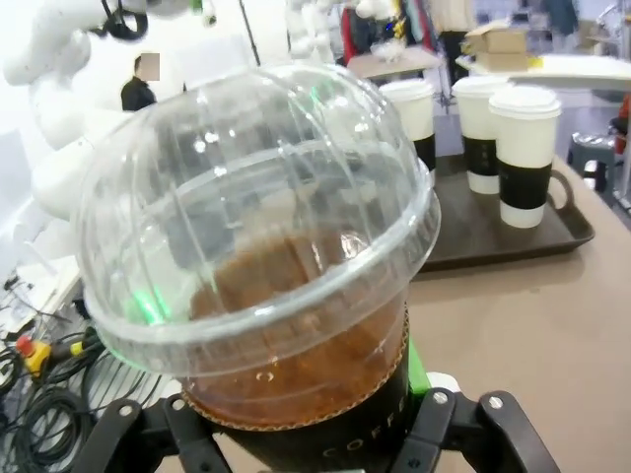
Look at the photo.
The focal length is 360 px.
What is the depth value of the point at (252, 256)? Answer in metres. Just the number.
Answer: 0.071
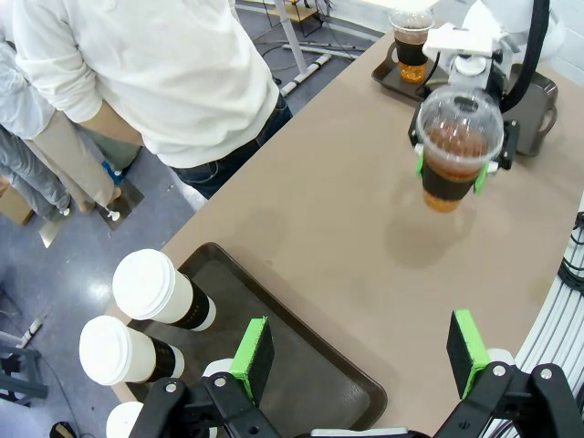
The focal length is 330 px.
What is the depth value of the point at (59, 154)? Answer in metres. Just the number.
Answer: 1.440
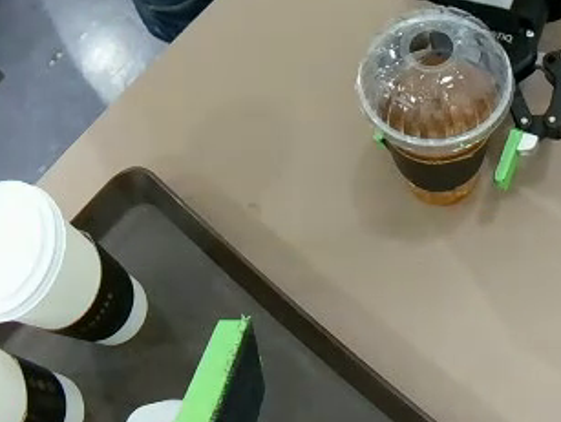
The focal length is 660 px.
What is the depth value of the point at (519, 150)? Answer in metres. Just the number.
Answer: 0.431
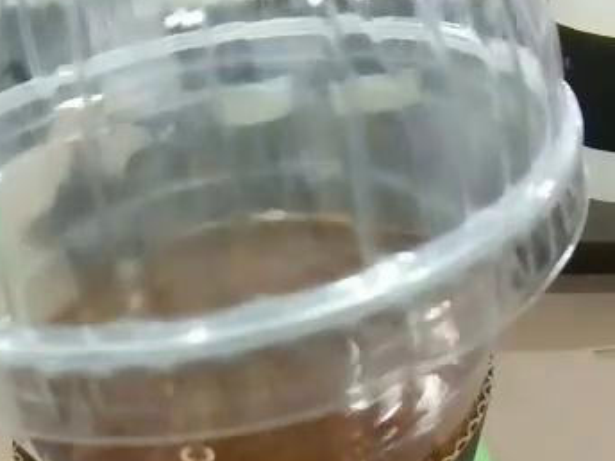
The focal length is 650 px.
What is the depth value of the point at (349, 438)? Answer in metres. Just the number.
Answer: 0.079
